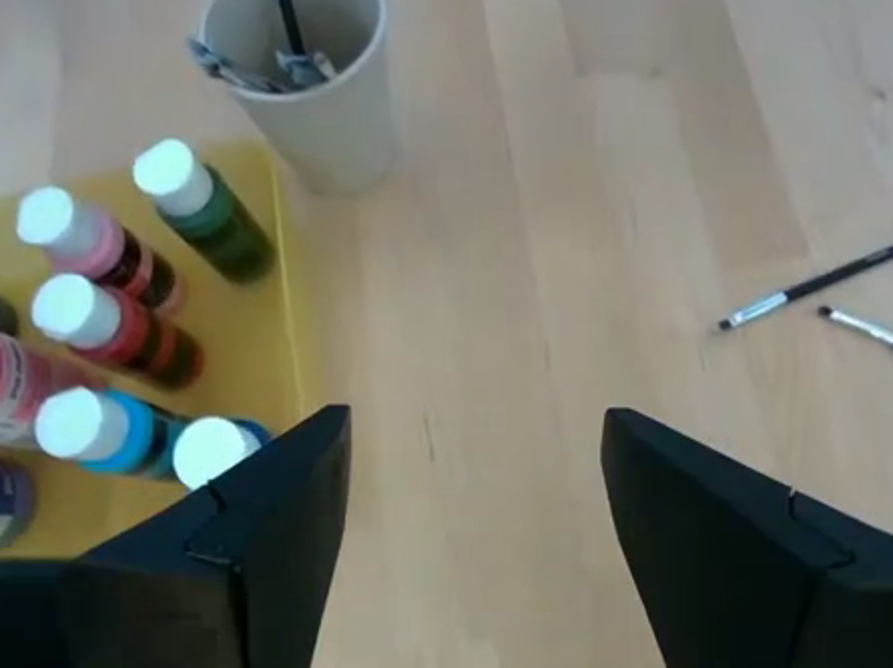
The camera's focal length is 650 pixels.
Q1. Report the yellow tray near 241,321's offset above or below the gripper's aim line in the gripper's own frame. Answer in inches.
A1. down: 2.7 in

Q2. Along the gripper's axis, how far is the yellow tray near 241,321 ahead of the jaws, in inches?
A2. 9.5 in

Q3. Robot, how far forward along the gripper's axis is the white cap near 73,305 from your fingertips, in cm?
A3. 14.9 cm

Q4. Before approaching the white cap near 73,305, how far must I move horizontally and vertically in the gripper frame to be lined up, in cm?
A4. left: 14.8 cm, down: 2.8 cm

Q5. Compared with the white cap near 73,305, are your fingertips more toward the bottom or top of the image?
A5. bottom

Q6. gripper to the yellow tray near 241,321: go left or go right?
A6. left

